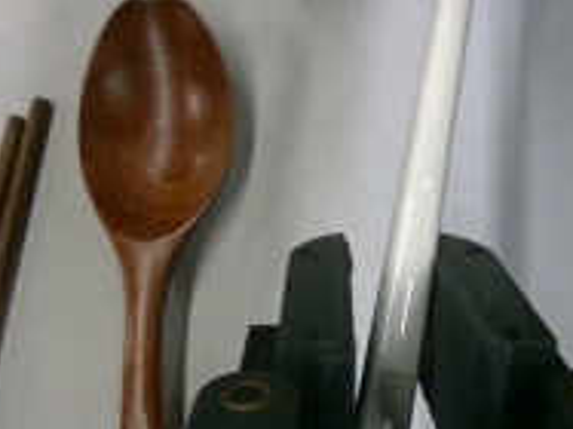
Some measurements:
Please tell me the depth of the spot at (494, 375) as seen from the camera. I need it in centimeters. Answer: 7.1 cm.
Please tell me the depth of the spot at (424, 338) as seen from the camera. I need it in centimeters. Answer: 9.4 cm.
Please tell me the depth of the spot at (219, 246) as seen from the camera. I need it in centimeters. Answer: 17.6 cm.
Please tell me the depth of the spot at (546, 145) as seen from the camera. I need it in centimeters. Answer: 17.0 cm.
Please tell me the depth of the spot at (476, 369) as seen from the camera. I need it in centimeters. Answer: 7.5 cm.
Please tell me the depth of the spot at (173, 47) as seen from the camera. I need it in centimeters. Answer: 17.2 cm.
